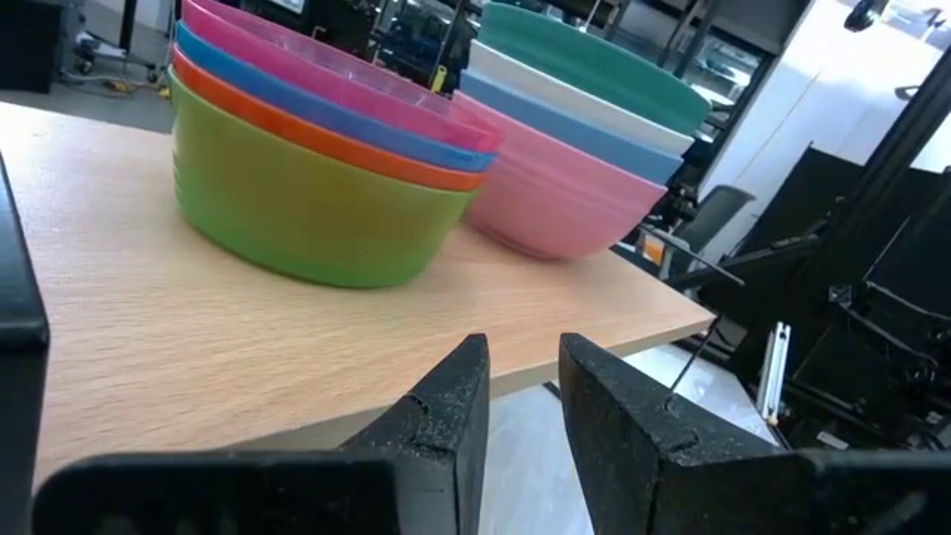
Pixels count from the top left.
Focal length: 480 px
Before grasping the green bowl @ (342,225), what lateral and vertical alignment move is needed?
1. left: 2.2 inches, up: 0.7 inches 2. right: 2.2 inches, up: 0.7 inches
1
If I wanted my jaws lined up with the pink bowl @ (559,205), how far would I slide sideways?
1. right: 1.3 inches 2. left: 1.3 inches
1
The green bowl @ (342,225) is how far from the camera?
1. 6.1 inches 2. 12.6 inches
1
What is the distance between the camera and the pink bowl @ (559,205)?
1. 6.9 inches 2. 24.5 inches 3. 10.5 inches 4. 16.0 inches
3
